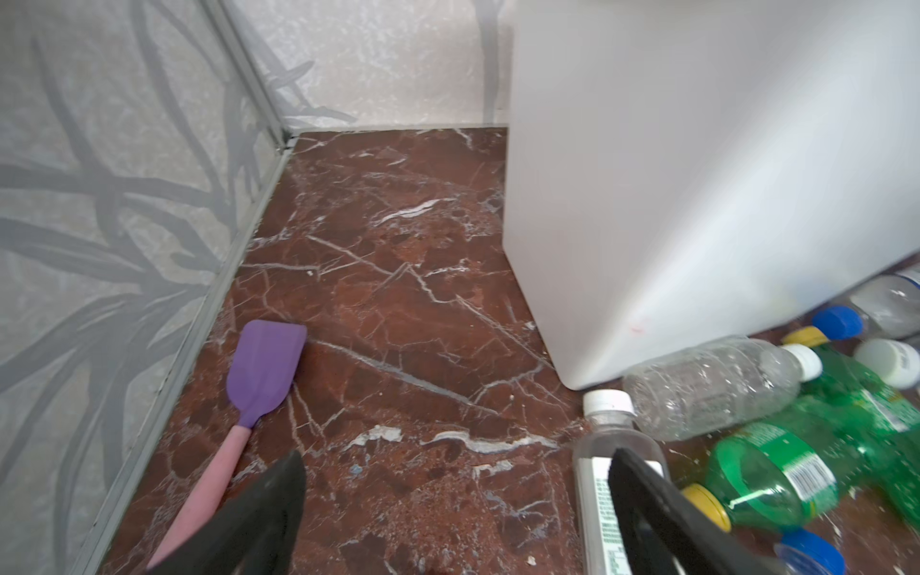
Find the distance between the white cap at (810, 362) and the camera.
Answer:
~283 millimetres
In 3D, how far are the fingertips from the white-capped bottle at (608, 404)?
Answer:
~229 millimetres
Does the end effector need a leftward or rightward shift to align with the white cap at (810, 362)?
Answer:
Right
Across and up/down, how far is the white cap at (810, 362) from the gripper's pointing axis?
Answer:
Right: 312 millimetres, then down: 95 millimetres
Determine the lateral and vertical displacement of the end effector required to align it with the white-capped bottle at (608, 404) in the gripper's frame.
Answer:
Right: 132 millimetres, then down: 121 millimetres
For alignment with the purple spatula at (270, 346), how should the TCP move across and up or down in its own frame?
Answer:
Left: 193 millimetres, then down: 115 millimetres
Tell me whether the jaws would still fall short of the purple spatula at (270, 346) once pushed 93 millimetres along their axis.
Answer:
Yes
